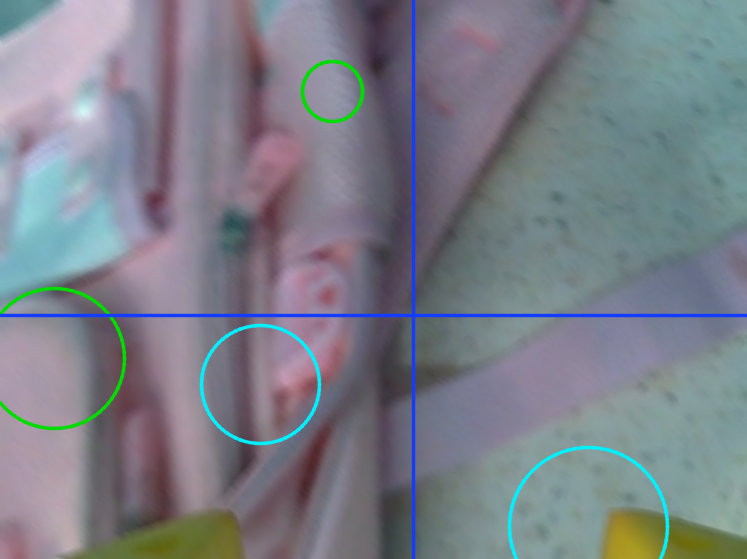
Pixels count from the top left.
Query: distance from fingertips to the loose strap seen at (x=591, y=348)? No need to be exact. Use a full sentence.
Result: The Euclidean distance from the gripper fingertips to the loose strap seen at (x=591, y=348) is 5 inches.
